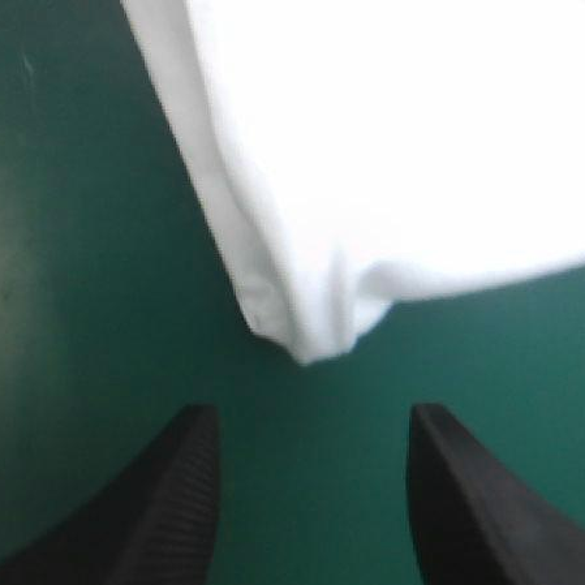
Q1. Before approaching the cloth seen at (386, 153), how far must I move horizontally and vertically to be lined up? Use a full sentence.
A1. The lateral and vertical move bringing the gripper in line with the cloth seen at (386, 153) is 1.5 centimeters right and 4.8 centimeters up.

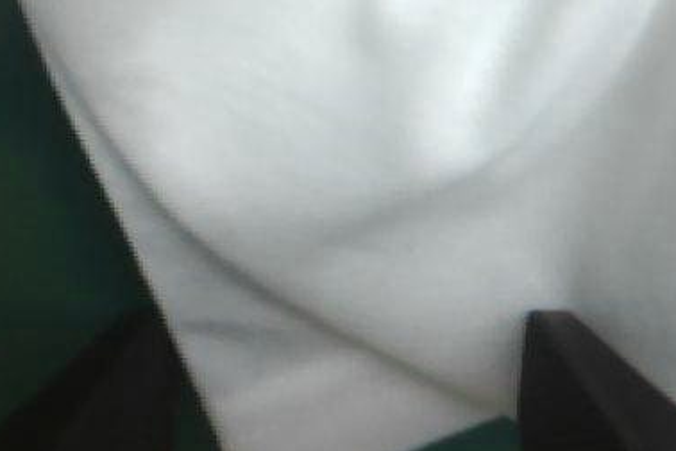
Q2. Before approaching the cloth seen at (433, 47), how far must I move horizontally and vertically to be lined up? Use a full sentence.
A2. The lateral and vertical move bringing the gripper in line with the cloth seen at (433, 47) is 0.9 centimeters right and 4.6 centimeters up.

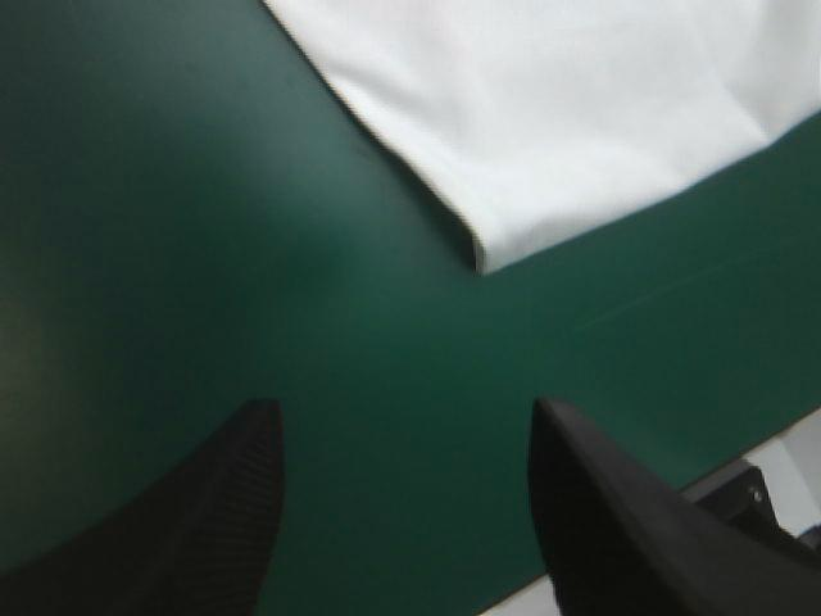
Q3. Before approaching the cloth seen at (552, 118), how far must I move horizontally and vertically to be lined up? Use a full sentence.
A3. The lateral and vertical move bringing the gripper in line with the cloth seen at (552, 118) is 5.3 centimeters right and 4.4 centimeters up.

